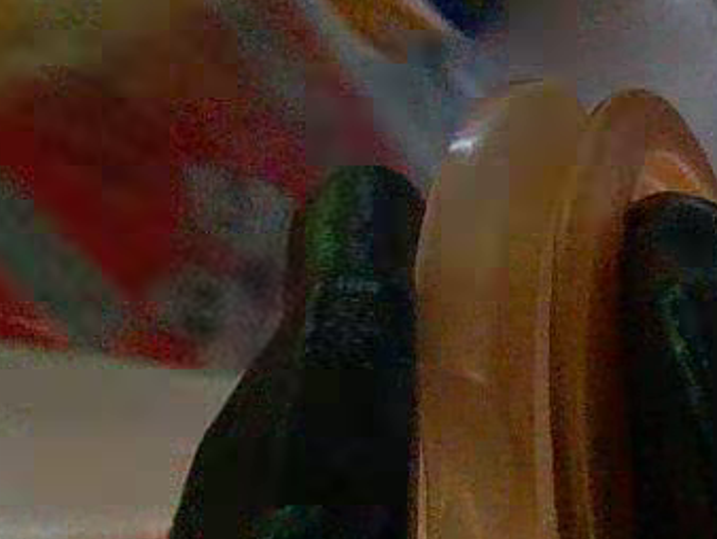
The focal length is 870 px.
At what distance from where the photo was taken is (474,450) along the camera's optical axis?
73 mm

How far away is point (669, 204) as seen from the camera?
0.278ft

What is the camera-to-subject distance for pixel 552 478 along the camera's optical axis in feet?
0.23

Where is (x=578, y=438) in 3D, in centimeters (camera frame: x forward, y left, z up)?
(7.0, -1.8, -1.4)

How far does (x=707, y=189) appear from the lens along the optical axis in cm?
11.8

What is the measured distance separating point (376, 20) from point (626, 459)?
13.83 inches

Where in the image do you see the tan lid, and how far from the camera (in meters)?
(531,393), 0.071 meters

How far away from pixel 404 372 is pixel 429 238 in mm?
21

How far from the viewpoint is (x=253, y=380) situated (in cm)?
6.9

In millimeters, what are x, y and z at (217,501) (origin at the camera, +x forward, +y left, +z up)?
(64, 10, -16)

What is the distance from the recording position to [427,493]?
2.96 inches

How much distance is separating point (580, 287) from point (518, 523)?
21 millimetres

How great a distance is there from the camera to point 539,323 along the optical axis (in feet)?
0.24

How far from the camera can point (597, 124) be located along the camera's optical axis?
9.4 cm

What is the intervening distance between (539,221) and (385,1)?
1.092ft
